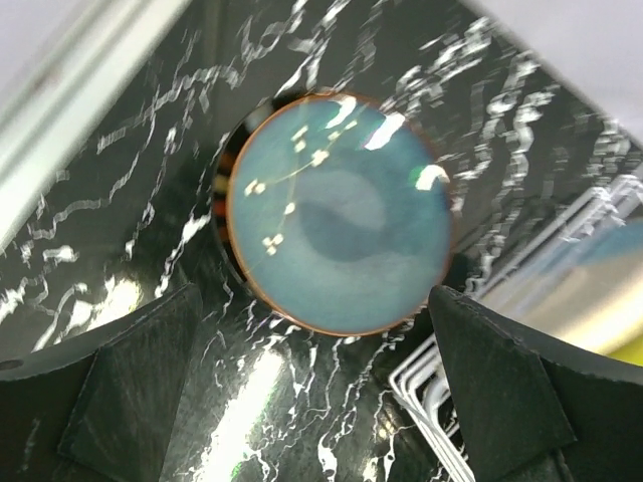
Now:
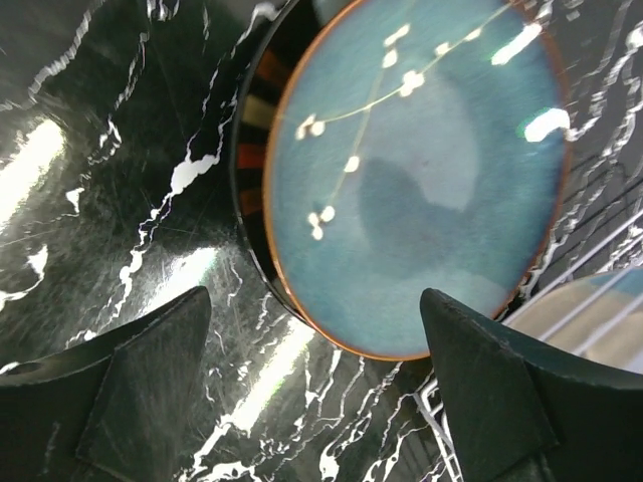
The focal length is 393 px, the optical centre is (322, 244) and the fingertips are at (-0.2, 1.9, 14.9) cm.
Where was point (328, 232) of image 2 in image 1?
[280, 249]
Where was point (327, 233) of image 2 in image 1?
[279, 250]
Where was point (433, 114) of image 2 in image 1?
[340, 173]
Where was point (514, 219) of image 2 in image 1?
[425, 231]
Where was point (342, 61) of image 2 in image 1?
[268, 150]
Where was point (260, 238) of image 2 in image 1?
[232, 256]
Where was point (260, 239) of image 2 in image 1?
[233, 257]
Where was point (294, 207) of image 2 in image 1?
[252, 235]
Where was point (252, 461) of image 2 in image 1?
[258, 445]
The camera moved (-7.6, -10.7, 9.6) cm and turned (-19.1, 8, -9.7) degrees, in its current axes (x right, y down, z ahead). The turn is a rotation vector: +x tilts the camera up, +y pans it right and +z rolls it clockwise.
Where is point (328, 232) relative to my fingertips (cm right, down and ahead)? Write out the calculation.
Same point in image 1: (280, 249)
Lens distortion: small
With the camera's turn undone = (280, 249) rotated by (19.1, -8, 9.7) degrees = (230, 99)
Parallax in y = 99 - 232 = -133 px
Pixels from centre = 99 - 244 = -145 px
Depth = (focal length · move down - pixels from centre · move ahead) / parallax = (393 · (-10.7) - (-145) · 9.6) / (-133) = (-4205.1 - (-1392)) / (-133) = -2813.1 / (-133) = 21.2 cm
Right of the camera = (x - centre x) · depth / focal length = (328 - 322) · 21.2 / 393 = 0.3 cm
Down from the camera = (y - centre y) · depth / focal length = (232 - 244) · 21.2 / 393 = -0.6 cm
From the fingertips = (right, down, depth) - fingertips = (0.3, -0.6, 21.2) - (-0.2, 1.9, 14.9) = (0.5, -2.5, 6.3) cm
Between the fingers? no
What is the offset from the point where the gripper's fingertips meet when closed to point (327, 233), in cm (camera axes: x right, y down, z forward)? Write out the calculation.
Same point in image 1: (279, 250)
Lens distortion: small
With the camera's turn undone = (279, 250) rotated by (19.1, -8, 9.7) degrees = (229, 100)
Parallax in y = 100 - 233 = -133 px
Pixels from centre = 100 - 244 = -144 px
Depth = (focal length · move down - pixels from centre · move ahead) / parallax = (393 · (-10.7) - (-144) · 9.6) / (-133) = (-4205.1 - (-1382.4)) / (-133) = -2822.7 / (-133) = 21.2 cm
Right of the camera = (x - centre x) · depth / focal length = (327 - 322) · 21.2 / 393 = 0.3 cm
Down from the camera = (y - centre y) · depth / focal length = (233 - 244) · 21.2 / 393 = -0.6 cm
From the fingertips = (right, down, depth) - fingertips = (0.3, -0.6, 21.2) - (-0.2, 1.9, 14.9) = (0.5, -2.5, 6.3) cm
Between the fingers? no
